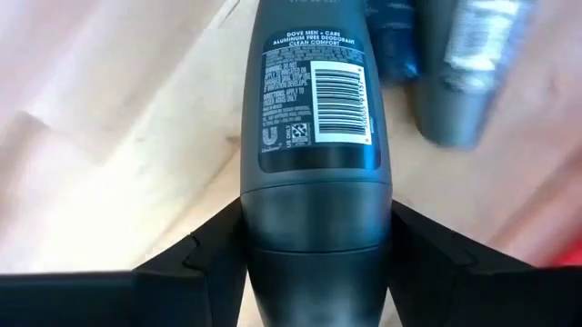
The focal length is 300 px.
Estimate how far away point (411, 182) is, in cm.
15.0
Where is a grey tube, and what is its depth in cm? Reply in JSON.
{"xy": [316, 136], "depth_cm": 7.3}
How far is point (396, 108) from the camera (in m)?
0.143
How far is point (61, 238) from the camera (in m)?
0.147
